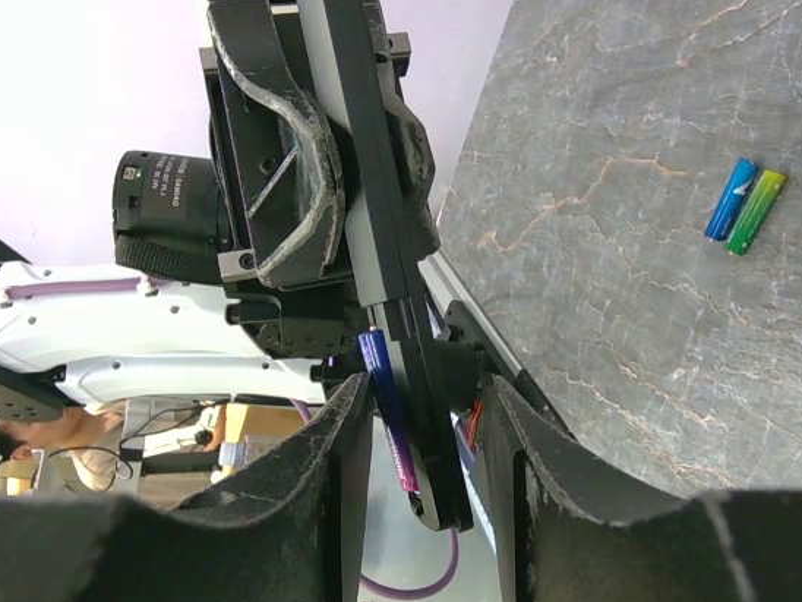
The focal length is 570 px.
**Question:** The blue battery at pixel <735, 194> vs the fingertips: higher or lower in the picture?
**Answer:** Higher.

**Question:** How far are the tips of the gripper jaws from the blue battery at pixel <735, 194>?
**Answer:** 22.8 cm.

